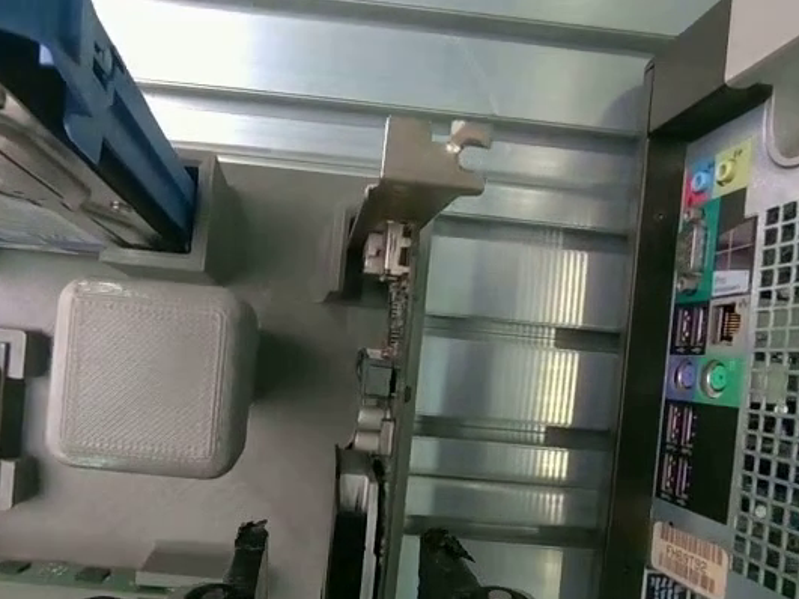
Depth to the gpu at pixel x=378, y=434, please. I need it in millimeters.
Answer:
Around 158 millimeters.
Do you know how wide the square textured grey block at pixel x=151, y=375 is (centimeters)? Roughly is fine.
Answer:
Around 3 centimeters.
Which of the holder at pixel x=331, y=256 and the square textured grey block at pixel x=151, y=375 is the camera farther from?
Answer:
The holder.
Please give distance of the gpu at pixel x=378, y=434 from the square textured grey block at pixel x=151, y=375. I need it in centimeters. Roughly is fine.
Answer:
Around 8 centimeters.
